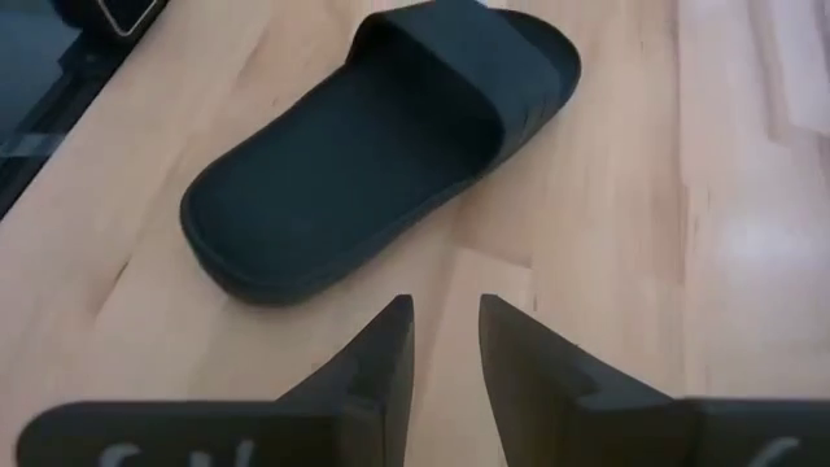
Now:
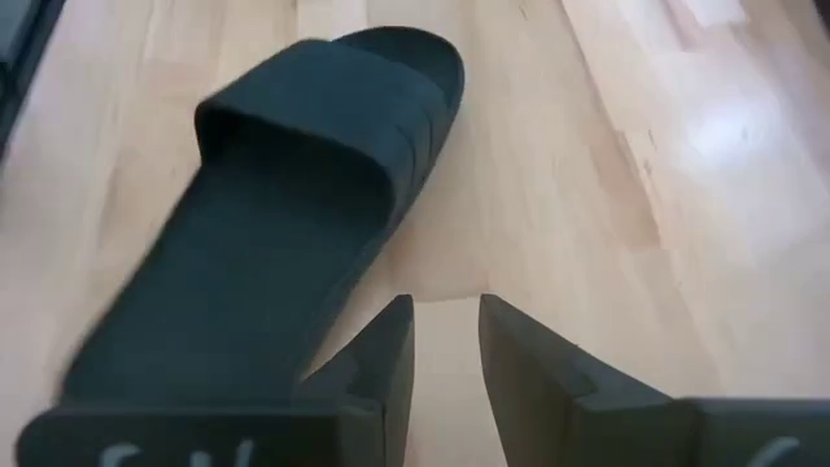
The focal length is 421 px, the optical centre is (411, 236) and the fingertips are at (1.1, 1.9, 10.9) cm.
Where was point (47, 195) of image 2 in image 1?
[202, 35]
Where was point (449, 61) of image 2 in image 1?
[571, 62]
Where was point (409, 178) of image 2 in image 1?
[514, 141]
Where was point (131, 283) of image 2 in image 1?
[248, 143]
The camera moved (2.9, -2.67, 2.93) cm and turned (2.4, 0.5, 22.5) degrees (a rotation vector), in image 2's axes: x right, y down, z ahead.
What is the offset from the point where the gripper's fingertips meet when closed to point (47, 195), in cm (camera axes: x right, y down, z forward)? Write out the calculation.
Same point in image 1: (202, 35)
Lens distortion: small
Without the rotation = (202, 35) rotated by (-2.4, -0.5, -22.5) degrees = (143, 149)
Parallax in x = 143 - 47 = 96 px
Pixels from centre = 143 - 411 = -268 px
Depth = (focal length · move right - pixels from centre · move ahead) / parallax = (421 · 2.9 - (-268) · 2.93) / 96 = (1220.9 - (-785.24)) / 96 = 2006.14 / 96 = 20.9 cm
Right of the camera ≈ -18.3 cm
Down from the camera ≈ -2.0 cm
From the fingertips = (right, down, depth) - fingertips = (-18.3, -2.0, 20.9) - (1.1, 1.9, 10.9) = (-19.4, -3.9, 10.0) cm
Is that point where the fingertips would close? no
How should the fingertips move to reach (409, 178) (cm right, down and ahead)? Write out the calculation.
Same point in image 1: (514, 141)
Lens distortion: small
Without the rotation = (514, 141) rotated by (-2.4, -0.5, -22.5) degrees = (469, 128)
Parallax in x = 469 - 409 = 60 px
Pixels from centre = 469 - 411 = 58 px
Depth = (focal length · move right - pixels from centre · move ahead) / parallax = (421 · 2.9 - 58 · 2.93) / 60 = (1220.9 - 169.94) / 60 = 1050.96 / 60 = 17.5 cm
Right of the camera = (x - centre x) · depth / focal length = (409 - 411) · 17.5 / 421 = -0.1 cm
Down from the camera = (y - centre y) · depth / focal length = (178 - 236) · 17.5 / 421 = -2.4 cm
From the fingertips = (right, down, depth) - fingertips = (-0.1, -2.4, 17.5) - (1.1, 1.9, 10.9) = (-1.2, -4.3, 6.6) cm
Is that point where the fingertips would close? no
